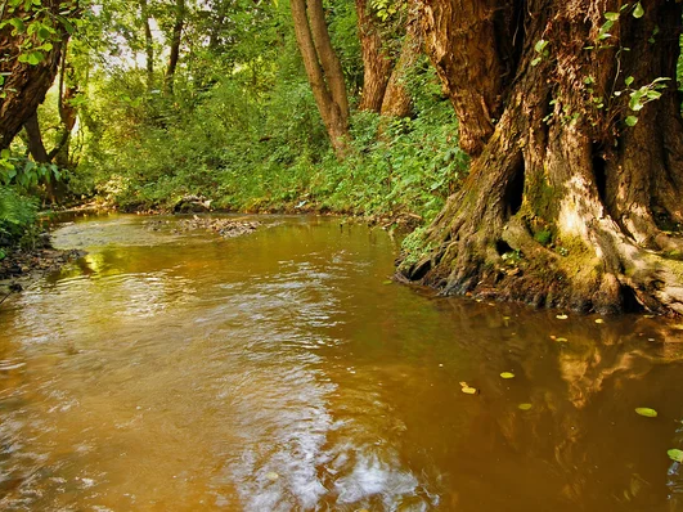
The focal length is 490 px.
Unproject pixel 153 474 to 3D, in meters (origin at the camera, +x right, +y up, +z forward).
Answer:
(-0.93, -1.08, 2.43)

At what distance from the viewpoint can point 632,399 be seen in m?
2.83

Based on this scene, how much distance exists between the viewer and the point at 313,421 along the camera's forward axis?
2857mm

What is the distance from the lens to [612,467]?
2.25 metres

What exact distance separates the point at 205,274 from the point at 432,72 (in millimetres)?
5010

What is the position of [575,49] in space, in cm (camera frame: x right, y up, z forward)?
(213, 188, 449)

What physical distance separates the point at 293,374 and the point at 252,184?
1336 centimetres

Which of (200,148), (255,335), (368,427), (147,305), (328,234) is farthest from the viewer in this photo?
(200,148)

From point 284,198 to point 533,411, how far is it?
41.2 feet

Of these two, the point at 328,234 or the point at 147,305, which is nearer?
the point at 147,305

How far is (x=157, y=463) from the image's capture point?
251cm

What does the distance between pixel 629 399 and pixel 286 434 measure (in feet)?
6.47

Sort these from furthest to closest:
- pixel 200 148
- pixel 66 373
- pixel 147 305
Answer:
pixel 200 148 → pixel 147 305 → pixel 66 373

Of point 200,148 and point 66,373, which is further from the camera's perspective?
point 200,148

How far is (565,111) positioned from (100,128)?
24099mm

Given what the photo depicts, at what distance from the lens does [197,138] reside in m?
19.6

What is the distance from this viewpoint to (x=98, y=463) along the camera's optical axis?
99.0 inches

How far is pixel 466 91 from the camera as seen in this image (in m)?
5.36

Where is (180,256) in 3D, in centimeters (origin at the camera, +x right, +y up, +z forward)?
(-269, -1, 824)

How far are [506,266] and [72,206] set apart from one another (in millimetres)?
20085

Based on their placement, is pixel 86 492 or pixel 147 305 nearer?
pixel 86 492

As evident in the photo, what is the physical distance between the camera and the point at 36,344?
434cm

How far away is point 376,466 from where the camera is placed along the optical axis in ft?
7.88
